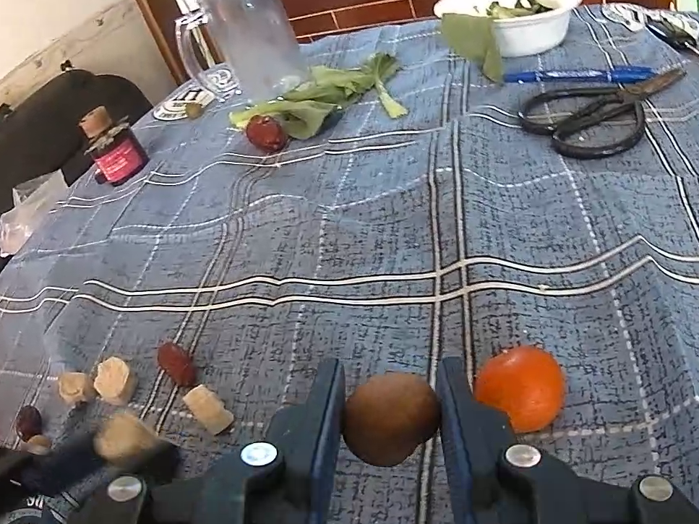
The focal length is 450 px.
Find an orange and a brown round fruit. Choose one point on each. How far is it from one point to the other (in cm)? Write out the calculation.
Orange: at (522, 382), depth: about 14.4 cm
Brown round fruit: at (393, 411), depth: about 10.1 cm
Difference in the image plane: about 4.6 cm
Depth difference = 14.4 - 10.1 = 4.3 cm
Distance = sqrt(difference in the image plane^2 + depth difference^2) = sqrt(4.6^2 + 4.3^2) = 6.3 cm
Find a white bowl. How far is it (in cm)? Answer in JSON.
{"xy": [522, 36], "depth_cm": 35.6}
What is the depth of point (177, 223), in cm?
33.8
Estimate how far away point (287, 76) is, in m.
0.423
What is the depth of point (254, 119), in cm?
37.4
